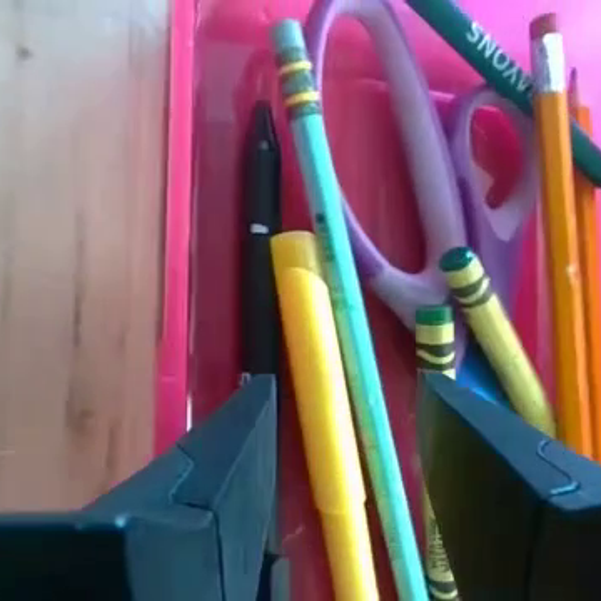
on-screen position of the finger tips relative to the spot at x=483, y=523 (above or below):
above
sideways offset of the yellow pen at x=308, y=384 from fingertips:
left by 0.7 centimeters
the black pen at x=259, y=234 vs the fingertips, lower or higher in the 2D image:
higher
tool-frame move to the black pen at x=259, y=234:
left by 1.8 centimeters, then up by 2.7 centimeters, then forward by 2.6 centimeters
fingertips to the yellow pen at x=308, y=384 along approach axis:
0.9 centimeters
